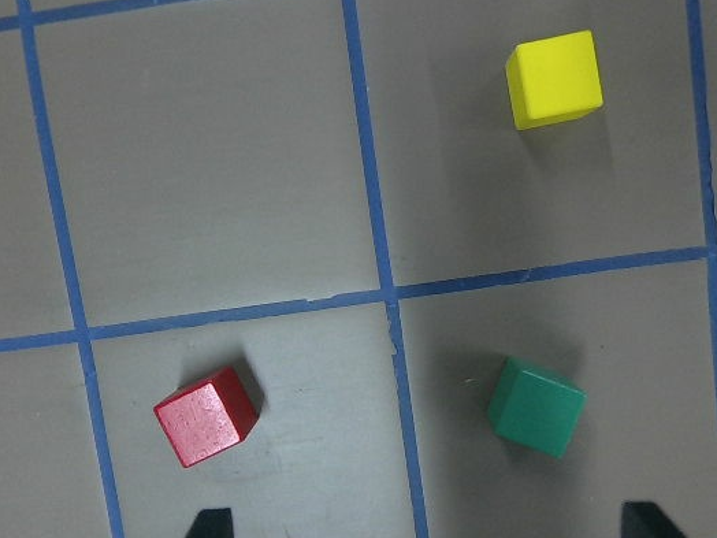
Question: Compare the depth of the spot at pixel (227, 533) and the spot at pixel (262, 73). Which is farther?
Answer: The spot at pixel (262, 73).

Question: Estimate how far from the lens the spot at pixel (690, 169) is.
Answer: 0.465m.

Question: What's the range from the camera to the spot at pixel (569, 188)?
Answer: 0.470m.

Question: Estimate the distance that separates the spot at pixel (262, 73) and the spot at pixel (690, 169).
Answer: 0.324m.

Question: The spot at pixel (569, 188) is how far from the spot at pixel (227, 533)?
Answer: 0.398m.

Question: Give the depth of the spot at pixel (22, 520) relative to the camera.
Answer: 0.510m.

